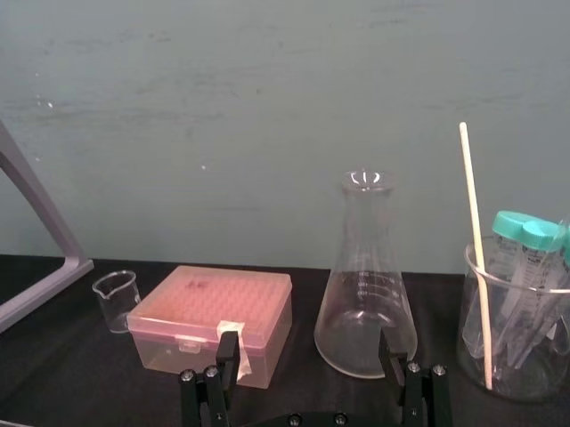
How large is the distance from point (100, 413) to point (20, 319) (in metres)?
0.187

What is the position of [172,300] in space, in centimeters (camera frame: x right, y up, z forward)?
(-9.8, -6.8, 29.5)

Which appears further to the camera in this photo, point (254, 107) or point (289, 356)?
point (254, 107)

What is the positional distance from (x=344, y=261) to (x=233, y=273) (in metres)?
0.111

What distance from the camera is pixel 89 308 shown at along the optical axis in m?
0.382

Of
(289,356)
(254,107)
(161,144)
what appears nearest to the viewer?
(289,356)

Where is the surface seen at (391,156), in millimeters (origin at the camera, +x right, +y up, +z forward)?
(178, 109, 606)

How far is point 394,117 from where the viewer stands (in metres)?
0.580

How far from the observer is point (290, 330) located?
324 mm

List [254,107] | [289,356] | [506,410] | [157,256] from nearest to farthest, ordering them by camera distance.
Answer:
[506,410], [289,356], [254,107], [157,256]

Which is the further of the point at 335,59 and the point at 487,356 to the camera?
the point at 335,59

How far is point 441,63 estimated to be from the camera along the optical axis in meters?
0.535

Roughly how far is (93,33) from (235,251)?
0.489m

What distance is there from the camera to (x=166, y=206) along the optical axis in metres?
0.745

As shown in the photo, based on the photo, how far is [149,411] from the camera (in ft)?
0.839

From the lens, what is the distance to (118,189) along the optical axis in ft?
2.467

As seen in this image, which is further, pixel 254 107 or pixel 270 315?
pixel 254 107

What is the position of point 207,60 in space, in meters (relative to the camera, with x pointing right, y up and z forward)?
(-0.140, 0.276, 0.608)

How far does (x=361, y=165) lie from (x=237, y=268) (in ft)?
1.030

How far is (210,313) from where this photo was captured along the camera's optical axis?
10.87 inches

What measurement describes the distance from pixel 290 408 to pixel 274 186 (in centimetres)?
47.1

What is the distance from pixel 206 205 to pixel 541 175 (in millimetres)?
604

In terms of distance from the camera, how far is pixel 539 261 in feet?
0.701
